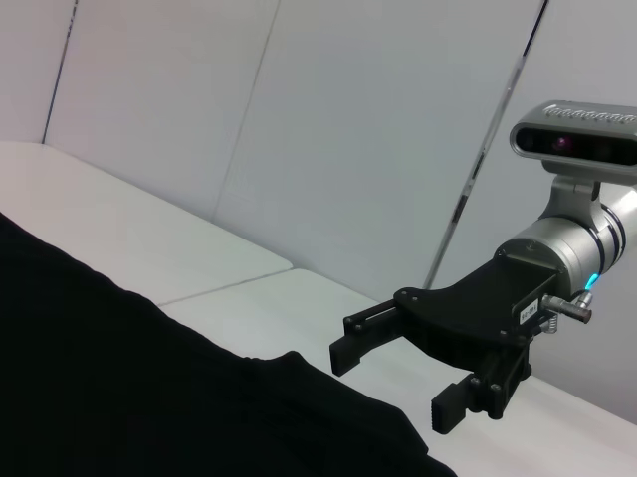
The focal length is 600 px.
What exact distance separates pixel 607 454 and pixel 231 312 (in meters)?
0.443

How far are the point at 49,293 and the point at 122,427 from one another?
20.3cm

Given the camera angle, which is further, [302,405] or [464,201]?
[464,201]

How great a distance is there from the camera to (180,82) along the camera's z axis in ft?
3.373

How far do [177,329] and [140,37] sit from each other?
654 millimetres

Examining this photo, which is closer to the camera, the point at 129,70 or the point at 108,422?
the point at 108,422

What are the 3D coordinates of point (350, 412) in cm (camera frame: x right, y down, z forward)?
(3.5, 15.2, 54.0)

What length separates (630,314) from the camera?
80.8cm

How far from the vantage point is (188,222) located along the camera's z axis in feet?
3.215

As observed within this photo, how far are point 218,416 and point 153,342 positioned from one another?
11.6 centimetres

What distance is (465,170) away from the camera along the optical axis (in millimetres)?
864

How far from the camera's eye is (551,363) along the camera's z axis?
0.848 m

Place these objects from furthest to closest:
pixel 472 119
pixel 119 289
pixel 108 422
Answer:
pixel 472 119, pixel 119 289, pixel 108 422

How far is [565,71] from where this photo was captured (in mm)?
804

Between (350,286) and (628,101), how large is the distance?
455mm

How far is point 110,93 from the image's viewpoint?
108.7 centimetres

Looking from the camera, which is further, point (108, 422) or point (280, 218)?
point (280, 218)

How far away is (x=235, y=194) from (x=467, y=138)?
38.4 centimetres

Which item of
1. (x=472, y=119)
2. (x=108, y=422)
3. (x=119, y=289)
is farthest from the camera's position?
(x=472, y=119)

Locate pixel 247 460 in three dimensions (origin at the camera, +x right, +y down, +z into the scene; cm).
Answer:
(-4.6, 15.7, 43.7)

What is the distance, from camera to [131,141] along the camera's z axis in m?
1.080

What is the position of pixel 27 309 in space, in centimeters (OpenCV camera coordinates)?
(-25.0, 6.0, 53.9)

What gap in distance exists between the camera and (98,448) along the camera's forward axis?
0.402m
